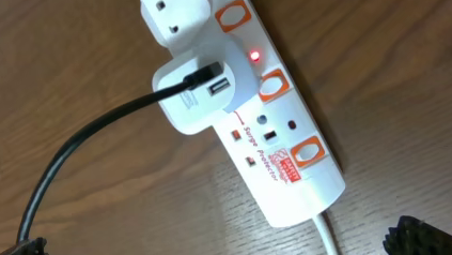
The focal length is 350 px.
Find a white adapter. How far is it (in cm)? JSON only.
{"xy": [202, 20], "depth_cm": 23.6}
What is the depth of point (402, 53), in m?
0.233
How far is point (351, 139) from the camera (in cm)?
25.9
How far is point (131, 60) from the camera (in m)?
0.291
